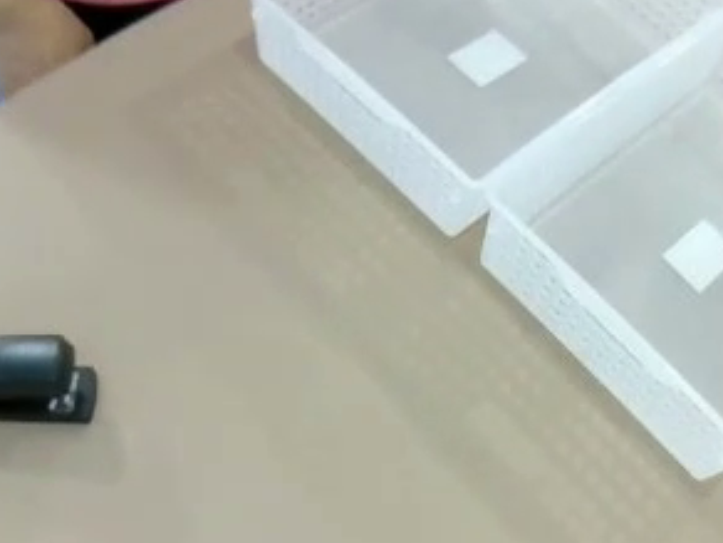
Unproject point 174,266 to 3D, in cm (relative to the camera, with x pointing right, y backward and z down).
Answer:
(-11.2, -53.3, -0.4)

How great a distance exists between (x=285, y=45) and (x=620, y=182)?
0.243 meters

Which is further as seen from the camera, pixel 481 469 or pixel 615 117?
pixel 615 117

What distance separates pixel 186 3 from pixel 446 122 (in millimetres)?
212

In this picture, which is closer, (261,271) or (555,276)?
(555,276)

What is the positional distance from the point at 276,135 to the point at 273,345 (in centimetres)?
15.2

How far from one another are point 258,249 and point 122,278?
0.277 ft

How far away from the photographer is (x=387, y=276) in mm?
545

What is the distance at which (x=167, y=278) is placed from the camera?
1.734ft

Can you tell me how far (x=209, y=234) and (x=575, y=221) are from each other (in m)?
0.236

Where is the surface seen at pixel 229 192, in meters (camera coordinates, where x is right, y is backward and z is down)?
(-0.083, -0.563, -0.051)

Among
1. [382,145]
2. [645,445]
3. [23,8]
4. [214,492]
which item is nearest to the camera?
[214,492]

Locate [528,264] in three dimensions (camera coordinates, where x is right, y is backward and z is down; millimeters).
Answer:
(95, -505, -5)

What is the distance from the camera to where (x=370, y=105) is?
522 mm

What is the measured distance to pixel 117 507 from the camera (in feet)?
1.502

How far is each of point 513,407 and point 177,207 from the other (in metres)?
0.239

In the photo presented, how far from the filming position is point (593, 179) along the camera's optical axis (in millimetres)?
600

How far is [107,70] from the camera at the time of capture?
1.976 feet

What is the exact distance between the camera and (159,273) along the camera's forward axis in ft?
1.736

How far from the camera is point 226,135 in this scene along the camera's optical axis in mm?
585

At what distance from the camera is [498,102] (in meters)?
0.625

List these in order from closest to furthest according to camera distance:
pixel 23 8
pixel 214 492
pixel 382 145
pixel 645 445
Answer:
pixel 214 492 → pixel 645 445 → pixel 382 145 → pixel 23 8

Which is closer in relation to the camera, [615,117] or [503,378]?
[503,378]
